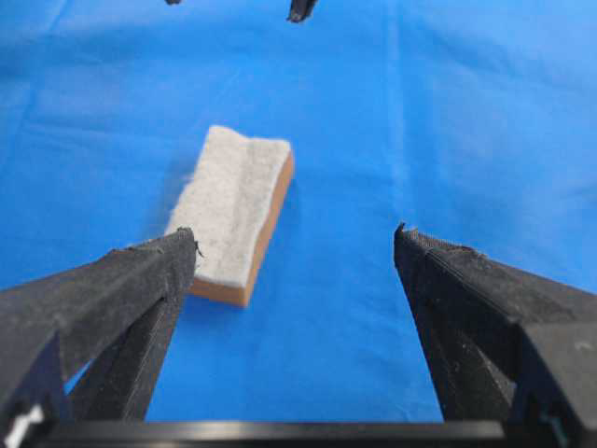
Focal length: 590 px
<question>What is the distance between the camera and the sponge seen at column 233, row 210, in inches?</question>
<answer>Maybe 13.6 inches.</answer>
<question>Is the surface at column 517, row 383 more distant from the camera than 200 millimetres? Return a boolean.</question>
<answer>False</answer>
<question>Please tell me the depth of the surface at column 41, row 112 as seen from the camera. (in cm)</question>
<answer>Depth: 41.4 centimetres.</answer>
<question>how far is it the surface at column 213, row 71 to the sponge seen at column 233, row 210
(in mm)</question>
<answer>I'd say 152 millimetres.</answer>
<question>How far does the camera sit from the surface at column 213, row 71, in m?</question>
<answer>About 0.449 metres.</answer>
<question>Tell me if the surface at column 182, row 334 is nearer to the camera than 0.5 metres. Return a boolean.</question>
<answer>True</answer>
